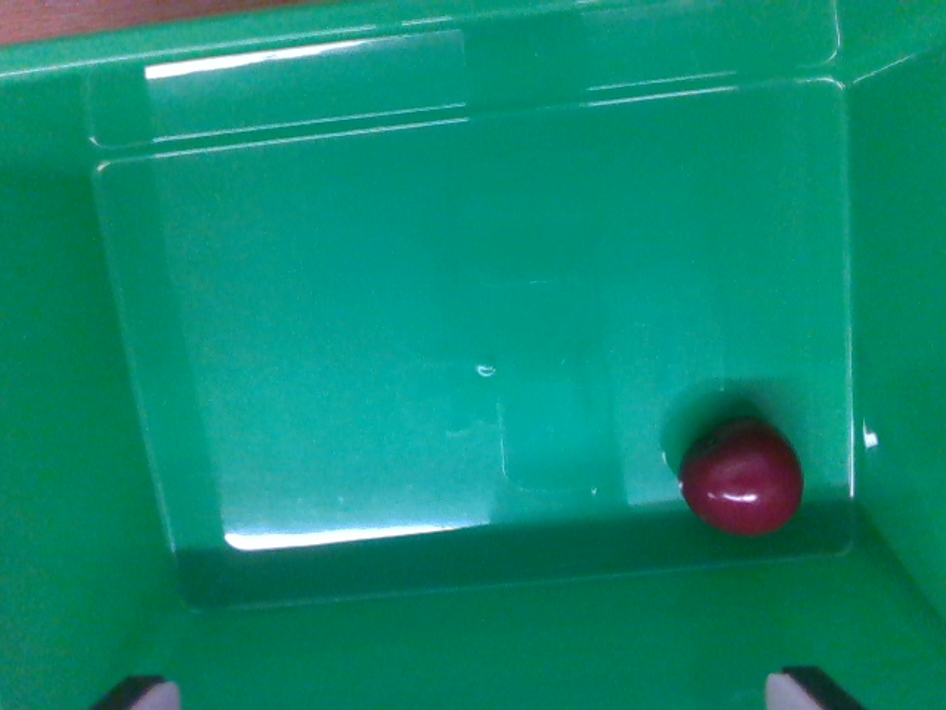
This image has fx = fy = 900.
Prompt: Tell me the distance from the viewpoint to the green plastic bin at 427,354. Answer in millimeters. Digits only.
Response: 432

